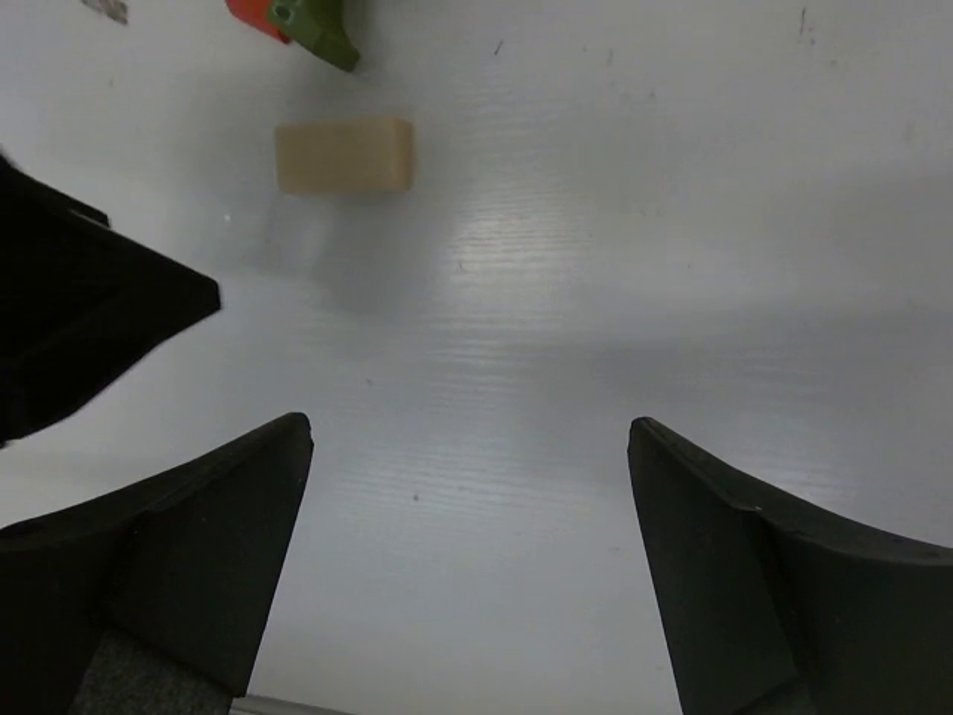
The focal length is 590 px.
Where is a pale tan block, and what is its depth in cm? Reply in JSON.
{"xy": [359, 155], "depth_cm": 25.2}
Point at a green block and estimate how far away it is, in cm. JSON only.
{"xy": [313, 23], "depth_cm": 23.1}
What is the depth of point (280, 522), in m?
0.13
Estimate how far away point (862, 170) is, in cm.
21.7
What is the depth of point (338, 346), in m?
0.29
